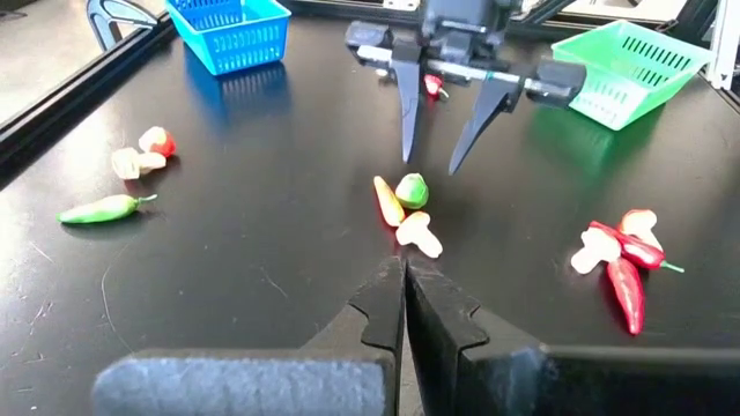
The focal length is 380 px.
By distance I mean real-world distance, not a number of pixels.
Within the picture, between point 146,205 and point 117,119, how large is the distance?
13.5 cm

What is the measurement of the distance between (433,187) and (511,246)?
0.08m

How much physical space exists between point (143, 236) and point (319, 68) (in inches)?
11.20

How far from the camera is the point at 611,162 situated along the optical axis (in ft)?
1.16

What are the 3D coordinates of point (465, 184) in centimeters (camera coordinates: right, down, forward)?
(8.0, -2.3, 32.3)

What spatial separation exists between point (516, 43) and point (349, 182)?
37.8 centimetres

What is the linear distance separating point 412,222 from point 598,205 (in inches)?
6.71

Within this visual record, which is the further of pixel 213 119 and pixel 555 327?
pixel 213 119

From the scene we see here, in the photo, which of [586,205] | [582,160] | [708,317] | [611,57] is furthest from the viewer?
[611,57]

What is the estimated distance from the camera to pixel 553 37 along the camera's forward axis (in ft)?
1.80

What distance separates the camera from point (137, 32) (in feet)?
1.52

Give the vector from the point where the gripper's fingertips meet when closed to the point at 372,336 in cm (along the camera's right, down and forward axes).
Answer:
(-1.0, 0.2, -4.8)

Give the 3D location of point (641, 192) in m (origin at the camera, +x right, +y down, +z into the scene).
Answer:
(0.238, -0.017, 0.328)

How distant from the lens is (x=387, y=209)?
28.2 centimetres

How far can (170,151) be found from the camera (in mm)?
327

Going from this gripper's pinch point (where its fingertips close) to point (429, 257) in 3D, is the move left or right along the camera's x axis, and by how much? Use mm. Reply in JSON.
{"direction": "right", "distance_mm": 30}

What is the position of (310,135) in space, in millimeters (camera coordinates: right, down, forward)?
(-59, -72, 359)

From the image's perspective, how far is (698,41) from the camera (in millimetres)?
528

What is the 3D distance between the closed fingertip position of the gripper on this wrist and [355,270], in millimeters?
149

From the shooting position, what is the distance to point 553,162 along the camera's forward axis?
35.0 centimetres

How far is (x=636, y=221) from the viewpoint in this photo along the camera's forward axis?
0.27 m

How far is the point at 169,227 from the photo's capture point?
27.3 centimetres

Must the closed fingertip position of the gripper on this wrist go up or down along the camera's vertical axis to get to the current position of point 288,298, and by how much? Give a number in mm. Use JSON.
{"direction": "down", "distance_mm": 37}

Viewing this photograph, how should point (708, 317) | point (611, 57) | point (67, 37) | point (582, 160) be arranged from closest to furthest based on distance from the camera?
point (708, 317) < point (582, 160) < point (611, 57) < point (67, 37)

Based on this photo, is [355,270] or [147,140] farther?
[147,140]

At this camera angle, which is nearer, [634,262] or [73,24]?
[634,262]

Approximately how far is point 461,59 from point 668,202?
221 mm
